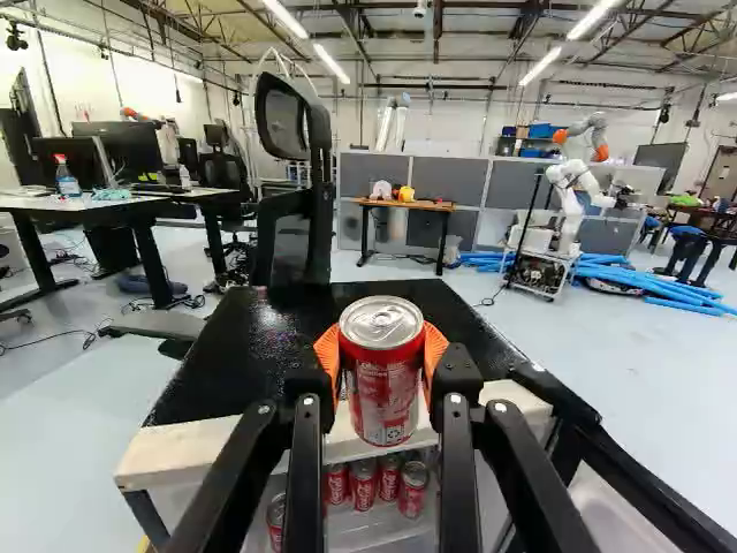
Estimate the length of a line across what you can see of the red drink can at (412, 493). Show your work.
True span ~ 11.4 cm
Endpoints: (410, 517), (416, 461)
Span in pixels = sqrt((416 - 410)**2 + (517 - 461)**2) = 56 px
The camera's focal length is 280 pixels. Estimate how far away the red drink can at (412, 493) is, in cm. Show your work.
Depth = focal length * true span / span in pixels = 280 * 11.4 / 56 = 57.0 cm
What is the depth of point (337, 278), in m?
2.848
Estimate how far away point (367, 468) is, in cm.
52.4
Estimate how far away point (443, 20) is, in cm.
535.2
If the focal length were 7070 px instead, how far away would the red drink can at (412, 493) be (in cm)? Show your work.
Depth = focal length * true span / span in pixels = 7070 * 11.4 / 56 = 1439.2 cm
